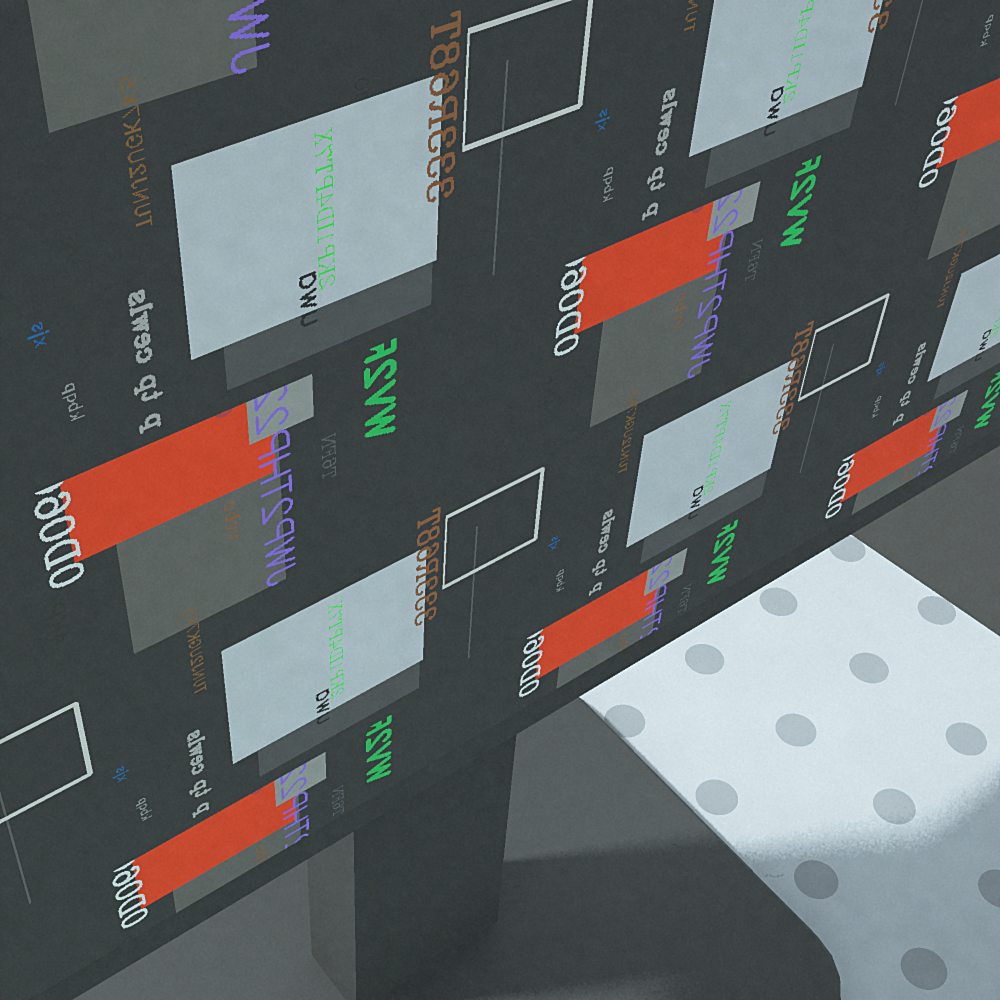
**Camera-wise, pixel (610, 950) or pixel (39, 225), which is closer?**
pixel (39, 225)

**Would you say pixel (677, 859) sits under 41 cm away from the camera? True or false?**
false

**Could you figure out which of pixel (633, 290) and pixel (868, 357) is farther away?**
pixel (868, 357)

**What distance separates pixel (640, 619) from the camera? I need it in cm.**
about 43.2 cm

**Is pixel (951, 510) less than 81 cm out from the lens? True or false?**
false

**I'm wondering how far pixel (951, 510) is from pixel (640, 619). I need it in cm.**
about 128.0 cm

